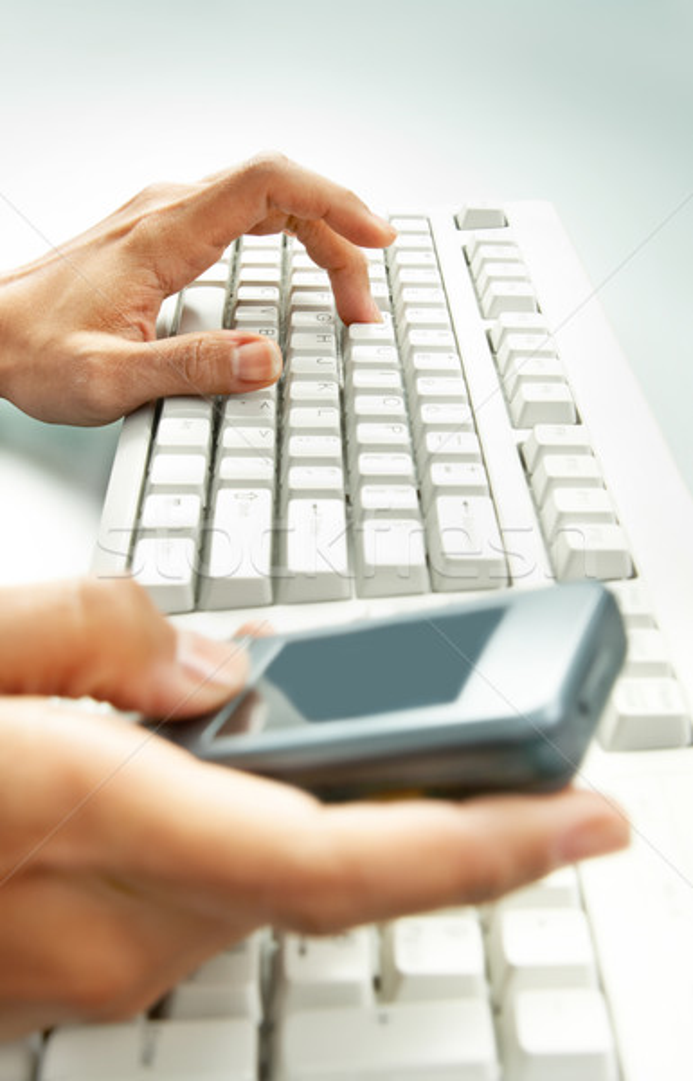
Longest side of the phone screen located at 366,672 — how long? 58 millimetres.
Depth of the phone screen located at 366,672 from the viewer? 277 millimetres.
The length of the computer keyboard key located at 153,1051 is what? 40 millimetres.
